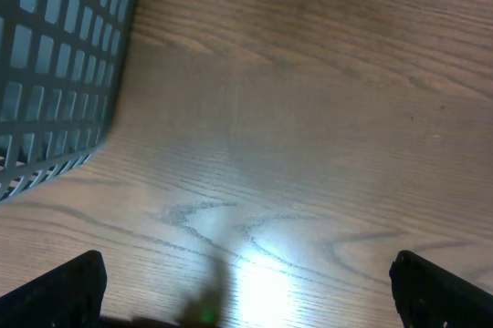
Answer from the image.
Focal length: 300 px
- The gripper needs to line up with the basket at (38, 48); what side-to-side move does that take?
[A] right 14.0 centimetres
[B] left 14.0 centimetres
- B
- wrist camera: gripper needs up or down to point at the basket at (38, 48)?
[A] down
[B] up
- B
- How far forward must the end effector still travel before its fingertips come level with the basket at (38, 48)?
[A] 14.3 centimetres
[B] 31.3 centimetres
- A
